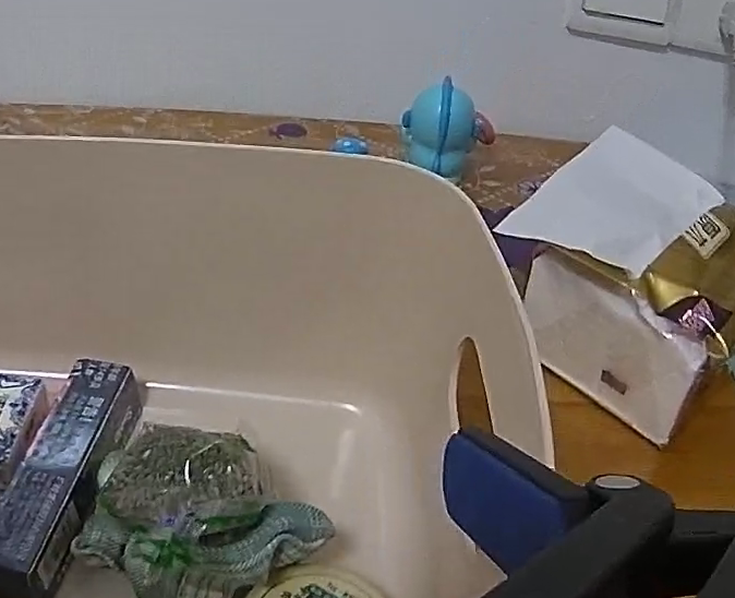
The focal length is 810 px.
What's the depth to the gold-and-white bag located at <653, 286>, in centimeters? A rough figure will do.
The depth is 35 cm.
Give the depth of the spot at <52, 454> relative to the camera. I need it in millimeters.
I'd estimate 288 mm.
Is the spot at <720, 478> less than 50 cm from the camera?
yes
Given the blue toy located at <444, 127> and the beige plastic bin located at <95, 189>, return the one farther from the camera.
The blue toy, it's more distant.
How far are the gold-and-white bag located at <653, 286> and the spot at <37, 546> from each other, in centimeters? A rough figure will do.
28 cm or so.
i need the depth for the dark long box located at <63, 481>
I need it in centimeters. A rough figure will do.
About 28 cm.
